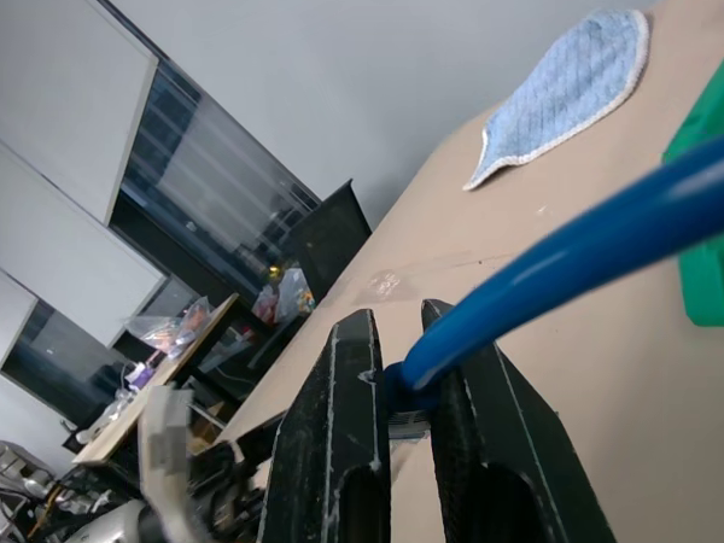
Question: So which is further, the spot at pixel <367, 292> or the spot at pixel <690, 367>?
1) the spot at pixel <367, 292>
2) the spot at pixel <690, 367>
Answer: 1)

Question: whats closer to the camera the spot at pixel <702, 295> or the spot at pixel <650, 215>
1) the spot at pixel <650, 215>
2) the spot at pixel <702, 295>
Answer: 1)

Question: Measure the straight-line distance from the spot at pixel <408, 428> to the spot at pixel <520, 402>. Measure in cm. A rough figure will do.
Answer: 2 centimetres.

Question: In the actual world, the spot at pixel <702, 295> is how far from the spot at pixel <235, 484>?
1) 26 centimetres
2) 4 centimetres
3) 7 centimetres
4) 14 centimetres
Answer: 1)

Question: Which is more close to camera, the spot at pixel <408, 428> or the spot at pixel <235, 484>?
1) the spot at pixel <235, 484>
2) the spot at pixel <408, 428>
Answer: 2)

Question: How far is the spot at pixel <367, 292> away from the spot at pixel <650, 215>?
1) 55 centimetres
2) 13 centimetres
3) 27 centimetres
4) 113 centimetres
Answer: 1)

